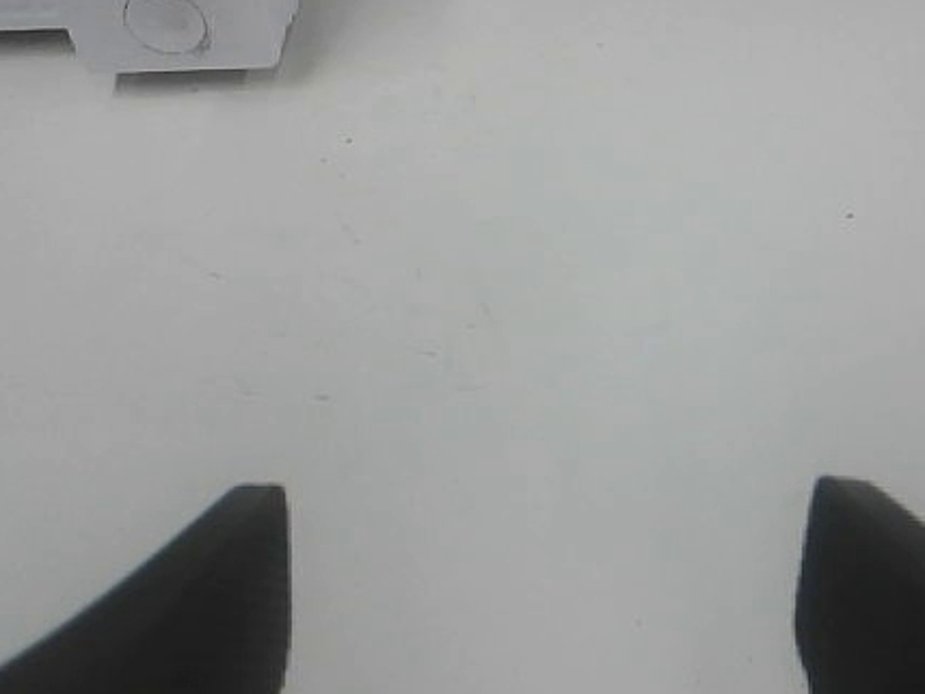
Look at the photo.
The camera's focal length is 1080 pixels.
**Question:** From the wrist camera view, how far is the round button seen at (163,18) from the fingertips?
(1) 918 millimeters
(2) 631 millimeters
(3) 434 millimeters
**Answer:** 3

